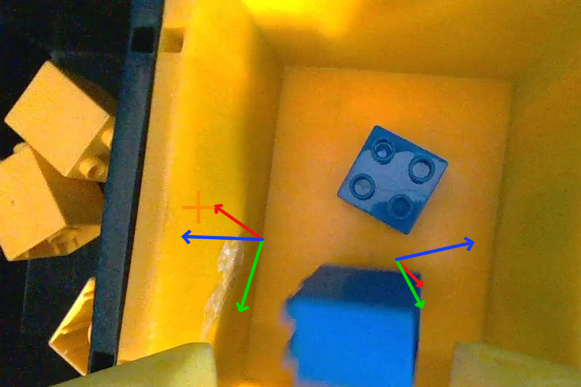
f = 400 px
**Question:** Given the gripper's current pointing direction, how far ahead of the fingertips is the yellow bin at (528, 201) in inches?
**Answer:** 2.0

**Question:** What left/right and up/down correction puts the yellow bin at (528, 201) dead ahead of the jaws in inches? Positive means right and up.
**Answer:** (2.5, 0.7)

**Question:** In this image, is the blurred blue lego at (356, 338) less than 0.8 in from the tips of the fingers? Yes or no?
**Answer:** No.

